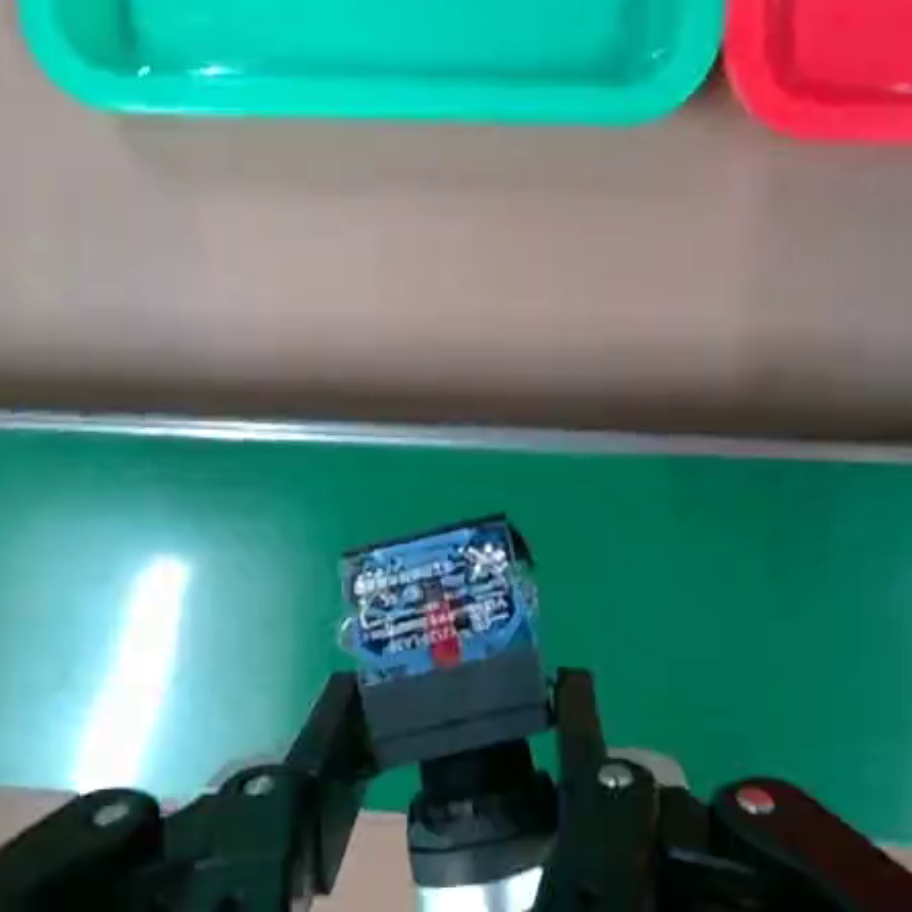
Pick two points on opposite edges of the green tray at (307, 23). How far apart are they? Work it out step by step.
Physical size ≈ 26.3 cm
Edges: (23, 26), (720, 26)
Size in the image = 720 − 23 = 697 px
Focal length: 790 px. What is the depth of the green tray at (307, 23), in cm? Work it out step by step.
Distance = focal length × physical size / size in the image = 790 × 26.3 / 697 = 29.8 cm
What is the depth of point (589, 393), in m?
0.34
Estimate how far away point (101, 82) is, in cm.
29.9
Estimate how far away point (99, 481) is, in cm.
28.8
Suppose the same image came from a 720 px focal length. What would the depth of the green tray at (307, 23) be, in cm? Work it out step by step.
Distance = focal length × physical size / size in the image = 720 × 26.3 / 697 = 27.2 cm
